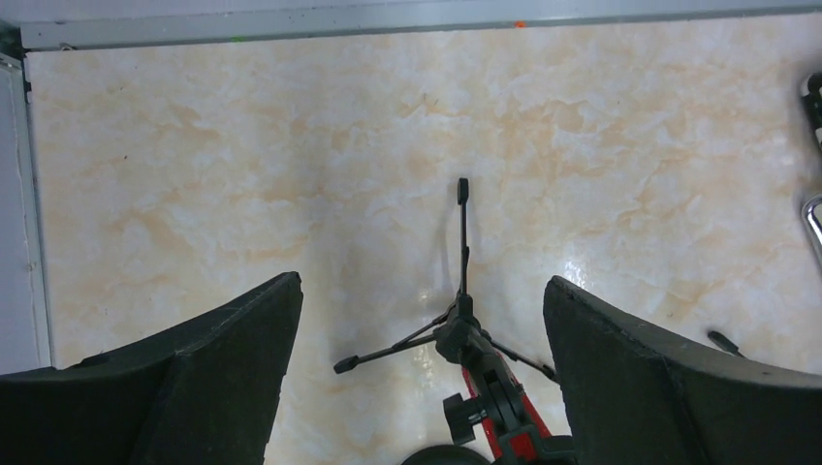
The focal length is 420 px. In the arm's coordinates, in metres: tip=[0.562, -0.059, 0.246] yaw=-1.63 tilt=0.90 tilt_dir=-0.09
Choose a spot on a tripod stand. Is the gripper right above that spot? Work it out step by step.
Tripod stand: at (497, 407)
Spot straight below the gripper: (409, 263)
Gap right in the picture ≈ 0.037 m
Gap up in the picture ≈ -0.056 m
Picture right, in the arm's axes = (cos(yaw), sin(yaw)) = (cos(-1.63), sin(-1.63)) = (-0.059, -0.998)
Picture up, in the arm's axes = (-sin(yaw), cos(yaw)) = (0.998, -0.059)
Move = gap right * picture right + gap up * picture up = 0.037 * (-0.059, -0.998) + (-0.056) * (0.998, -0.059) = (-0.058, -0.034) m
Goal = tip + move = (0.562, -0.059) + (-0.058, -0.034) = (0.504, -0.093) m
Distance to move = sqrt((-0.058)^2 + (-0.034)^2) = 0.067 m
Lined up (within 0.02 m)? 0.067 >= 0.02, so no
